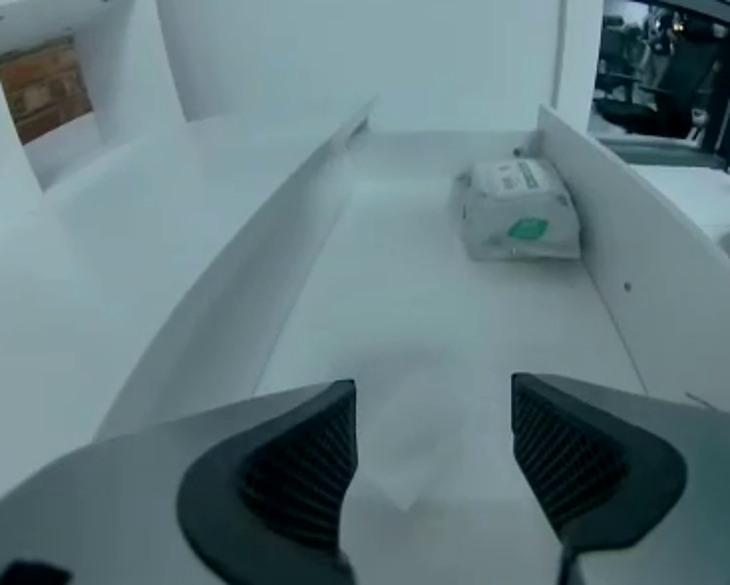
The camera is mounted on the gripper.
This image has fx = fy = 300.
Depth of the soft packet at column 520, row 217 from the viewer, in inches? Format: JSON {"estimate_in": 9.9}
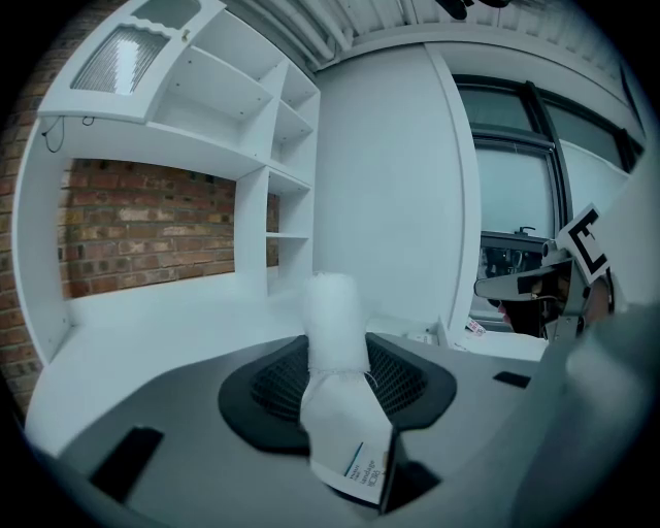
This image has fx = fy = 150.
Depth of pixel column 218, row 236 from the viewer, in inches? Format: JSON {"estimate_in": 23.8}
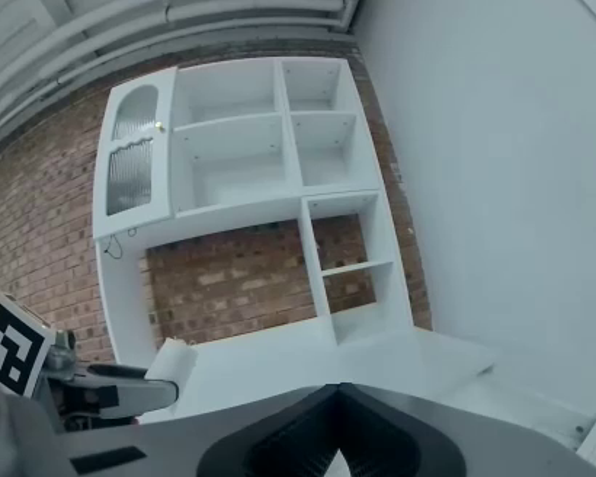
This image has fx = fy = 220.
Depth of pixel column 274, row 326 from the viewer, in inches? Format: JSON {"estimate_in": 34.6}
